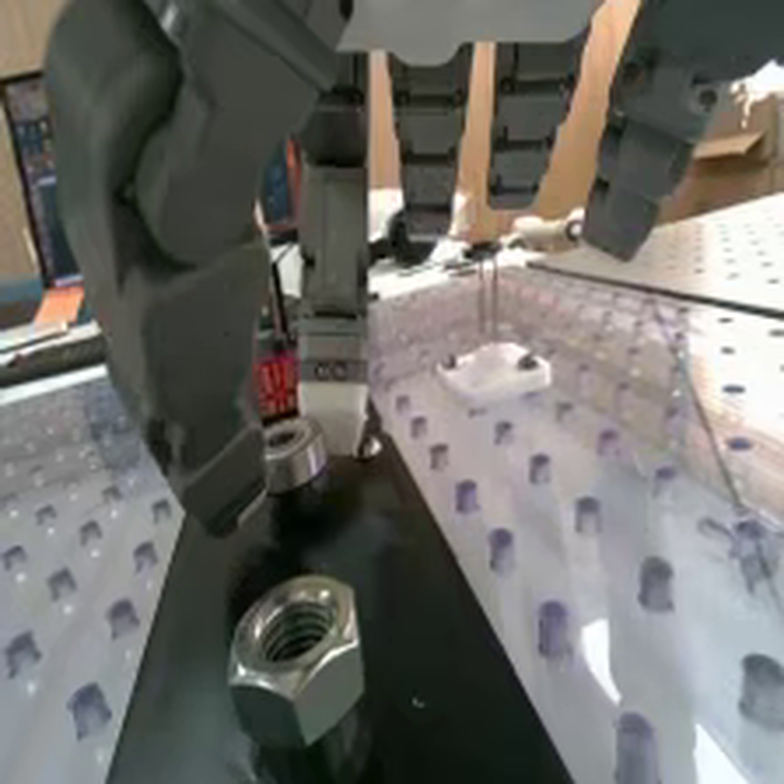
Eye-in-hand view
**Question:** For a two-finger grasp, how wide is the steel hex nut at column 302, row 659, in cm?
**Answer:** Close to 1.8 cm.

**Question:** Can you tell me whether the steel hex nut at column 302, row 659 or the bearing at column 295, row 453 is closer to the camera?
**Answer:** It looks like the steel hex nut is nearer.

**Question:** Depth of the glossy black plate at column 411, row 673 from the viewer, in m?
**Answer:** It's about 0.083 m away.

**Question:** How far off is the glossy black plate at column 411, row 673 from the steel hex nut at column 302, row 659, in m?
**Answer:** Around 0.026 m.

